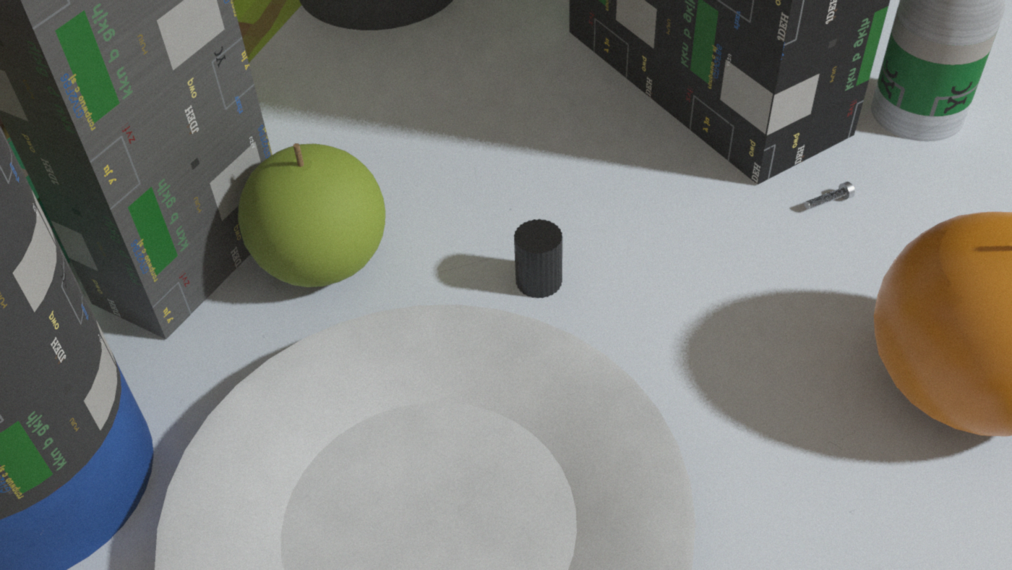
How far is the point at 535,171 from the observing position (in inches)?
19.50

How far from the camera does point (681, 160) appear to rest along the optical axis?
497 millimetres

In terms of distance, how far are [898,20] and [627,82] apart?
5.18 inches

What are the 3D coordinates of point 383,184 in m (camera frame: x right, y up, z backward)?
(-0.057, 0.047, -0.493)

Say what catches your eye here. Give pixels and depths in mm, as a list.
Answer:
- cap (538,258): 424 mm

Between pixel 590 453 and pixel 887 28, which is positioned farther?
pixel 887 28

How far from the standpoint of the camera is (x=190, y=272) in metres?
0.431

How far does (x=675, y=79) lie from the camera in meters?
0.502

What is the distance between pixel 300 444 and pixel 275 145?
18.3 cm

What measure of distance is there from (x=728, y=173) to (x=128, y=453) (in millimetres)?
286

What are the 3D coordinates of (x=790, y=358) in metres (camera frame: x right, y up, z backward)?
(0.112, -0.029, -0.416)

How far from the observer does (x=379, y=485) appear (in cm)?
37.9

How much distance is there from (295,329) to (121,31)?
0.138 meters

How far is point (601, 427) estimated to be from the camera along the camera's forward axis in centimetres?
38.3

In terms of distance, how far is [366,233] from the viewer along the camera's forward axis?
42.4 centimetres

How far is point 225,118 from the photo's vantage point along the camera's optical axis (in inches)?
16.44

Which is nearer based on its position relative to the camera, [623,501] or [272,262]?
[623,501]

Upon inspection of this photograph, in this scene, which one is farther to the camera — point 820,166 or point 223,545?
point 820,166
